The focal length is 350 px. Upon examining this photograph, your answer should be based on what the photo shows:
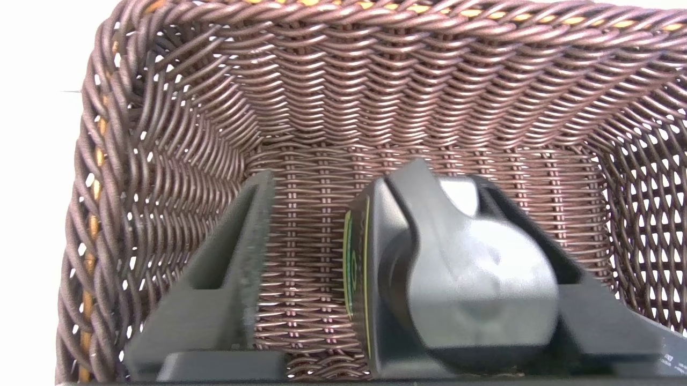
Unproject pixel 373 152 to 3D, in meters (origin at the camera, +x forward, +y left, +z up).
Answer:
(0.225, -0.020, 0.028)

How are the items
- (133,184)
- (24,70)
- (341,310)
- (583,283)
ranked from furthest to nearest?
(24,70)
(341,310)
(133,184)
(583,283)

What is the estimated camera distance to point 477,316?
0.076m

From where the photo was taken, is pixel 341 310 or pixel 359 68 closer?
pixel 359 68

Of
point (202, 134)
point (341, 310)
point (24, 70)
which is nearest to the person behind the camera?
point (202, 134)

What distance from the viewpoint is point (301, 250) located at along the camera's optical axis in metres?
0.211

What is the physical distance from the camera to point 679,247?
186 millimetres

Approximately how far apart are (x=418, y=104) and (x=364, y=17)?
0.066 metres

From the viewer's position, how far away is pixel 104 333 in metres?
0.108

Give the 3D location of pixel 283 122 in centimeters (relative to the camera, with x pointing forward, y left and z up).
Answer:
(20.6, 3.5, 4.3)

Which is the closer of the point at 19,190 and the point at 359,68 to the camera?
the point at 359,68

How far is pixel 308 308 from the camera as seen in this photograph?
8.10 inches

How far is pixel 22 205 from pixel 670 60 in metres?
0.364

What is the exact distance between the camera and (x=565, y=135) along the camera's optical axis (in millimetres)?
224

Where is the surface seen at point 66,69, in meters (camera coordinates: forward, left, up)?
(0.231, 0.186, 0.085)

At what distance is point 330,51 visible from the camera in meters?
0.151

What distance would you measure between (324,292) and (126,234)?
11.7 cm

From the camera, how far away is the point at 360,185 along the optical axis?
0.220 m

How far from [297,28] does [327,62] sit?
0.84 inches

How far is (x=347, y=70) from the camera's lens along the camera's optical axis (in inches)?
6.48

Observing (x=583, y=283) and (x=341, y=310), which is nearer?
(x=583, y=283)

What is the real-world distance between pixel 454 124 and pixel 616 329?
150 mm

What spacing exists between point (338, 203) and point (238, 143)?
7.1cm
